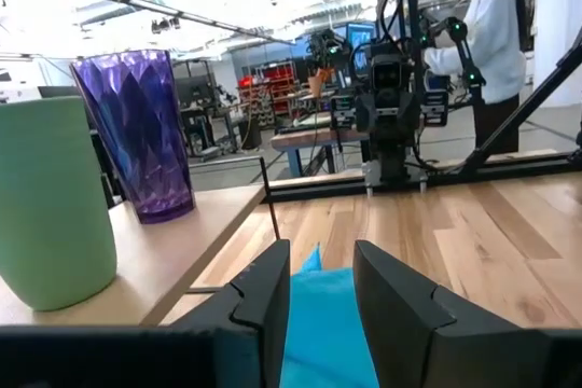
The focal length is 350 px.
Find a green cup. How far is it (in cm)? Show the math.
Pixel: (26, 194)
Edges: (7, 103), (49, 309)
Size in the image = √((49 - 7)² + (309 - 103)²) = 210 px
Real size ≈ 12.3 cm
Depth = focal length × real size / size in the image = 350 × 12.3 / 210 = 20.5 cm
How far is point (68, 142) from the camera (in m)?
0.20
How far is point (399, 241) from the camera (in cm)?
52.7
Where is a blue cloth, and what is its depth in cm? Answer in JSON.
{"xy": [328, 360], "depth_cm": 30.9}
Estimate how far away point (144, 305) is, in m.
0.20
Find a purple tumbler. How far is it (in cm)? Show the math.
Pixel: (124, 80)
Edges: (118, 53), (154, 222)
Size in the image = √((154 - 118)² + (222 - 53)²) = 173 px
Real size ≈ 15.8 cm
Depth = focal length × real size / size in the image = 350 × 15.8 / 173 = 32.0 cm
